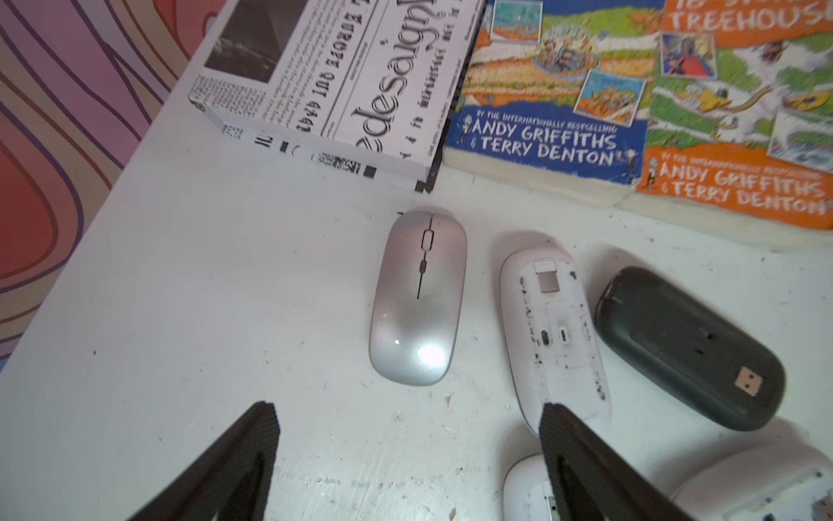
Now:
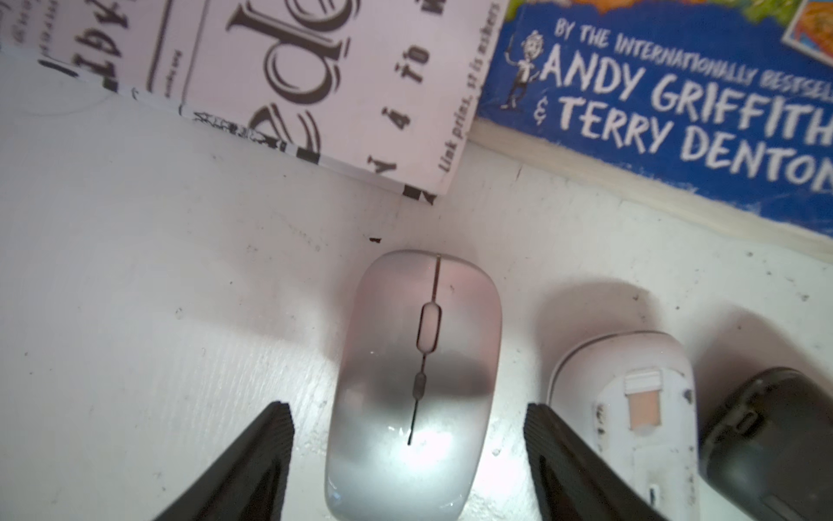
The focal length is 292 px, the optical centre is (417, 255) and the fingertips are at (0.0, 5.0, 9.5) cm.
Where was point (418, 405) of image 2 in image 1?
[422, 276]
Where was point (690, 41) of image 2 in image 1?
[534, 114]
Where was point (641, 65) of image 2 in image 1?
[515, 124]
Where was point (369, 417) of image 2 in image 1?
[396, 284]
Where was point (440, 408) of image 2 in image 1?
[434, 279]
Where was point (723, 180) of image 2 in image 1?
[559, 163]
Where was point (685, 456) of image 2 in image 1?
[579, 310]
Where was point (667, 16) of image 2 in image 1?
[523, 106]
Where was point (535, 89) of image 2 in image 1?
[470, 135]
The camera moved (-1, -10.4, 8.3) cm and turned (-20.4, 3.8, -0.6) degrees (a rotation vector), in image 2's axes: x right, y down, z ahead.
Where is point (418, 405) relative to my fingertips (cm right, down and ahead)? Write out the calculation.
Match in image 1: (422, 276)
Lens distortion: small
Without the rotation = (422, 276) rotated by (20.4, -3.8, 0.6) degrees = (403, 170)
Shift in y = 170 − 405 = -235 px
Pixels from centre = 170 − 255 = -85 px
Depth = (focal length × move down − pixels from centre × move ahead) ÷ shift = (292 × (-10.4) − (-85) × 8.3) ÷ (-235) = (-3036.8 − (-705.5)) ÷ (-235) = -2331.3 ÷ (-235) = 9.9 cm
Right of the camera ≈ 0.0 cm
Down from the camera ≈ 4.8 cm
From the fingertips = (right, down, depth) − fingertips = (0.0, 4.8, 9.9) − (0.0, 5.0, 9.5) = (0.0, -0.2, 0.4) cm
Between the fingers? yes
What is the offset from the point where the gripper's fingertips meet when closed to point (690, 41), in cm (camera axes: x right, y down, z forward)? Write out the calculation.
Match in image 1: (534, 114)
Lens distortion: small
Without the rotation = (534, 114) rotated by (20.4, -3.8, 0.6) degrees = (545, -40)
Shift in x = 545 − 690 = -145 px
Pixels from centre = 545 − 417 = 128 px
Depth = (focal length × move right − pixels from centre × move ahead) ÷ shift = (292 × (-1) − 128 × 8.3) ÷ (-145) = (-292 − 1062.4) ÷ (-145) = -1354.4 ÷ (-145) = 9.3 cm
Right of the camera ≈ 8.7 cm
Down from the camera ≈ -6.4 cm
From the fingertips = (right, down, depth) − fingertips = (8.7, -6.4, 9.3) − (0.0, 5.0, 9.5) = (8.7, -11.4, -0.2) cm
Between the fingers? no
